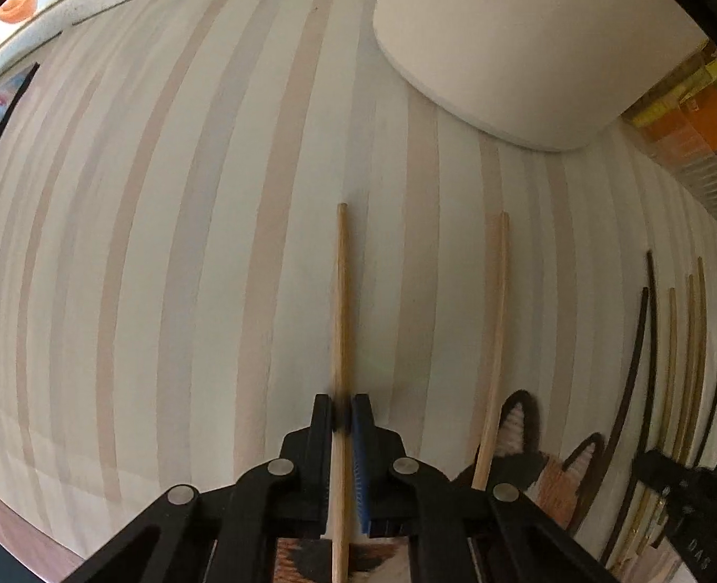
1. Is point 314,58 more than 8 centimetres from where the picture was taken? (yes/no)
yes
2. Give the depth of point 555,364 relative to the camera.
11.5 centimetres.
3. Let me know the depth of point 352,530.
The depth is 9.9 centimetres.
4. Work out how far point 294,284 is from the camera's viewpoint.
Estimated at 11.1 centimetres.
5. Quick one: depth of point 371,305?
I'd estimate 11.3 centimetres.
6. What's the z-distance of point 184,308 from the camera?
10.7 centimetres from the camera.
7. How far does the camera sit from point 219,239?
I'd estimate 11.1 centimetres.
